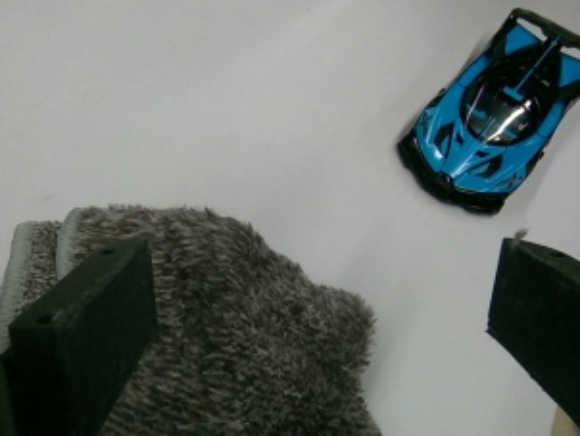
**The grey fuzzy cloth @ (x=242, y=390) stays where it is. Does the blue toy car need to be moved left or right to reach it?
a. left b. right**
a

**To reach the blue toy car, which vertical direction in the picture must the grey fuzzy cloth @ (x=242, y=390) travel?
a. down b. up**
b

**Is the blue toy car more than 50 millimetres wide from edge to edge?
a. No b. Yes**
b

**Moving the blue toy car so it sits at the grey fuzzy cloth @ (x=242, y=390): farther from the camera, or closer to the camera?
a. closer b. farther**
a

